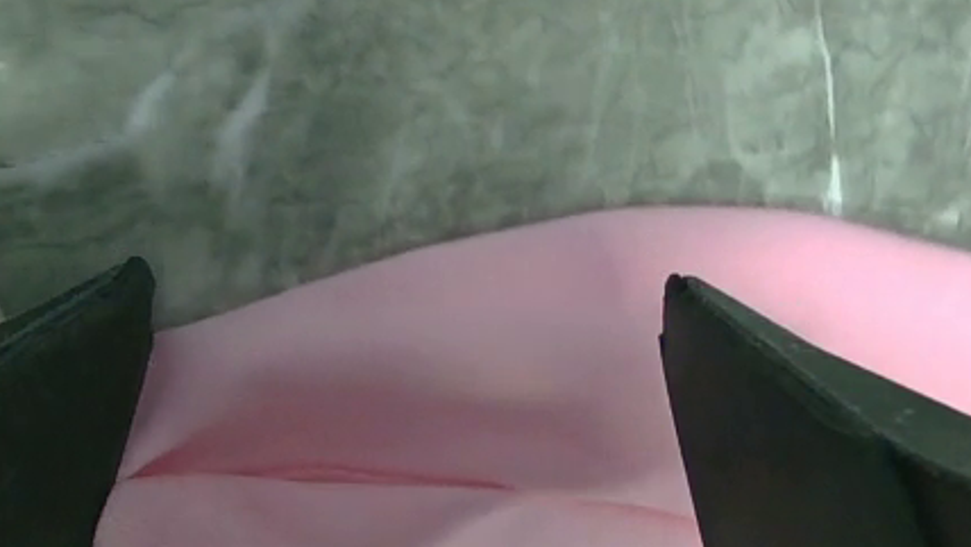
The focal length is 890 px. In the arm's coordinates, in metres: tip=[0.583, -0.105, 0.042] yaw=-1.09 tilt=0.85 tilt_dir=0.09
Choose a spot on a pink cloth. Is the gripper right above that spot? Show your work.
Pink cloth: pixel (400, 502)
Going straight down, the gripper lands at: (365, 267)
Error right in the picture ~ 0.007 m
Error up in the picture ~ -0.048 m
Picture right, in the arm's axes = (cos(yaw), sin(yaw)) = (cos(-1.09), sin(-1.09)) = (0.462, -0.887)
Picture up, in the arm's axes = (-sin(yaw), cos(yaw)) = (0.887, 0.462)
Move = error right * picture right + error up * picture up = 0.007 * (0.462, -0.887) + (-0.048) * (0.887, 0.462) = (-0.039, -0.028) m
Target = tip + move = (0.583, -0.105) + (-0.039, -0.028) = (0.544, -0.133) m
Distance to move = sqrt((-0.039)**2 + (-0.028)**2) = 0.048 m
Lined up (within 0.02 m)? 0.048 >= 0.02, so no
